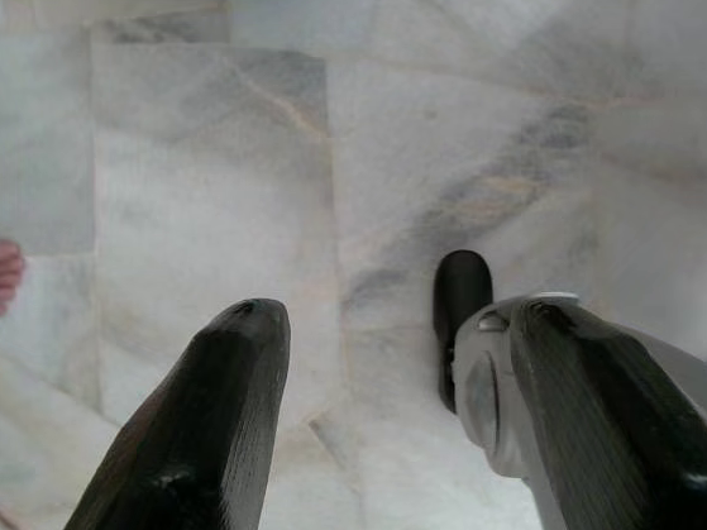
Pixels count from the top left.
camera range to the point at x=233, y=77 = 27.2 inches.
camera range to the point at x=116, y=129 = 27.8 inches.
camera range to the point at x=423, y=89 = 26.0 inches.
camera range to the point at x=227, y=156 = 26.9 inches.
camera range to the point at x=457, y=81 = 25.9 inches.
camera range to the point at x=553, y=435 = 3.3 inches.
